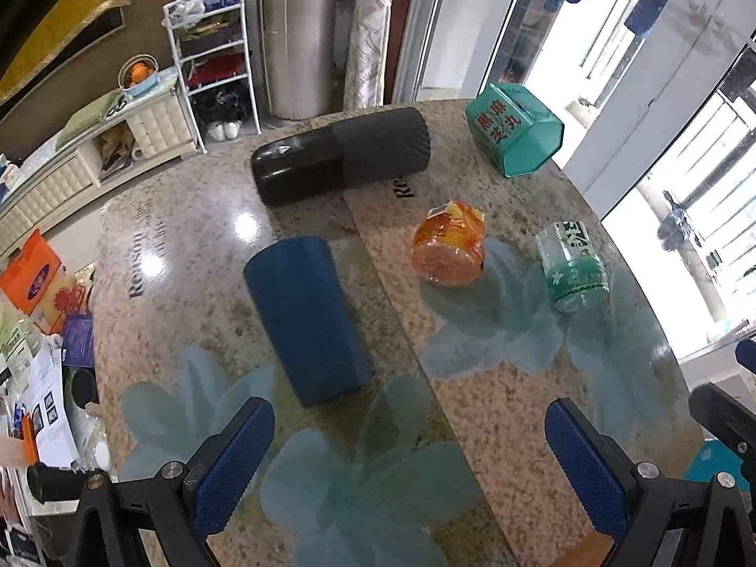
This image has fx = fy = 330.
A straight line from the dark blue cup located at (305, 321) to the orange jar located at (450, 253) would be 4.9 inches long.
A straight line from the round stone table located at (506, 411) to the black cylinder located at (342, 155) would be 11.1 inches long.
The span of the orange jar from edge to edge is 2.4 inches.
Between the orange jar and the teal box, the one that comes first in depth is the orange jar.
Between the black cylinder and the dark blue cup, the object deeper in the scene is the black cylinder.
